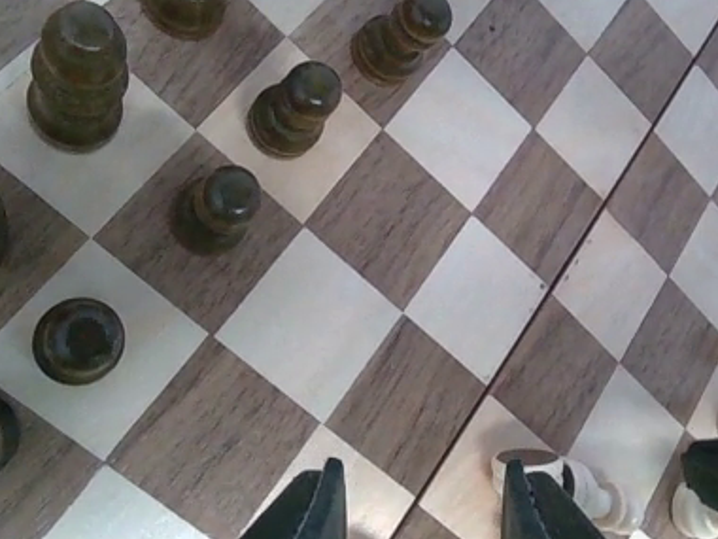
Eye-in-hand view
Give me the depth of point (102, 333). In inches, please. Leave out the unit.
4.7

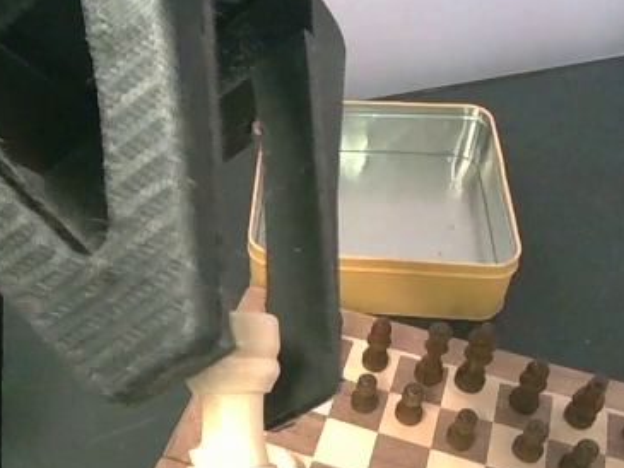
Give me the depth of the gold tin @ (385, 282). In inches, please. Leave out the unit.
18.3

